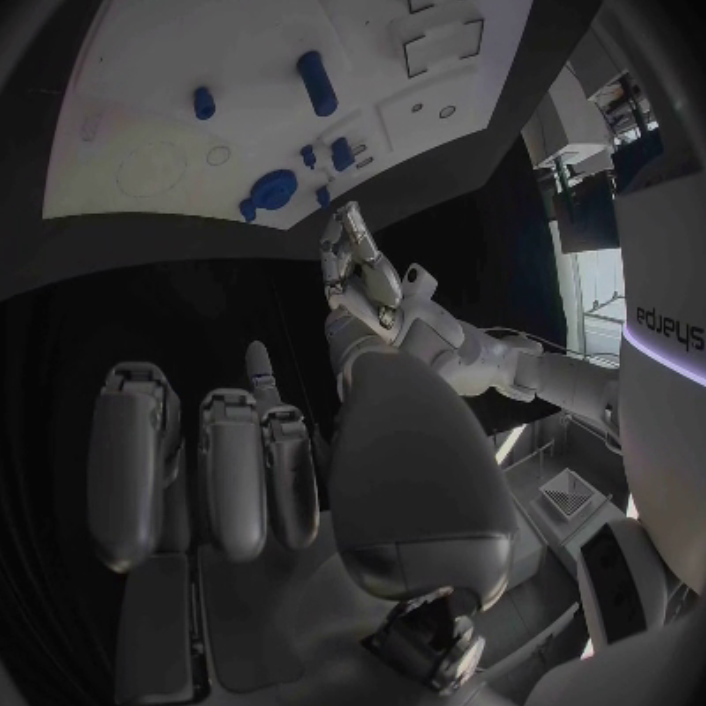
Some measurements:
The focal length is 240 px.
A string stretched from the point at (244, 203) to the point at (157, 225) would measure 0.111m.
The point at (251, 165) is at a depth of 0.208m.
In the comparison between the point at (244, 203) and the point at (528, 438), the closer to the camera is the point at (244, 203).
Of the two, the point at (493, 156) and the point at (157, 225), the one nearest the camera is the point at (157, 225).
In camera coordinates, the point at (523, 480) has a depth of 2.181m.
